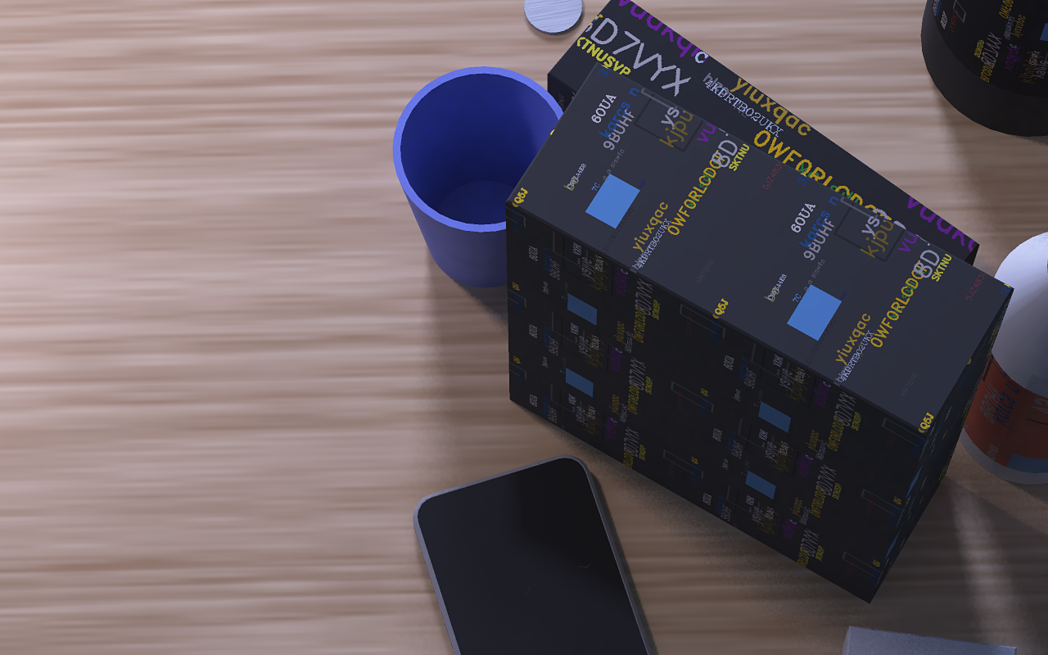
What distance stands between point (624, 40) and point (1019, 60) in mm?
160

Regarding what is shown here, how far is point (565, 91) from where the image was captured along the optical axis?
4.517 feet

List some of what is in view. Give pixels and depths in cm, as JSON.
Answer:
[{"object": "cup", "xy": [470, 163], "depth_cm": 138.0}]

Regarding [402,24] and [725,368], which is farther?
[402,24]

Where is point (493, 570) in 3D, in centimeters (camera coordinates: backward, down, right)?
(-133.2, 9.5, -1.2)

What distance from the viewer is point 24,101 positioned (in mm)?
1411

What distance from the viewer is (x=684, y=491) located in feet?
4.40

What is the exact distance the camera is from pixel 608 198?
46.01 inches

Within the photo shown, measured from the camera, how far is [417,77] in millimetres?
1414

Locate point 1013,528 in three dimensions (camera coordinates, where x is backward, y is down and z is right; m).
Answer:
(-1.346, 0.080, 0.194)

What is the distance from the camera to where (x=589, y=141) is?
3.859 ft

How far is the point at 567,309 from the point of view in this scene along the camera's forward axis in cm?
123.0

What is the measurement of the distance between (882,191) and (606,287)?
0.679 ft

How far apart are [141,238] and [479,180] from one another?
14.0 centimetres

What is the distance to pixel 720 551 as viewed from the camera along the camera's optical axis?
1.34 m

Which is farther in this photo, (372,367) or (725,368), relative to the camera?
(372,367)

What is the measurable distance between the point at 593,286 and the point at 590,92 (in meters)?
0.07

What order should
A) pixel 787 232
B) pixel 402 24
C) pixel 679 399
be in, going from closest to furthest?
pixel 787 232 < pixel 679 399 < pixel 402 24
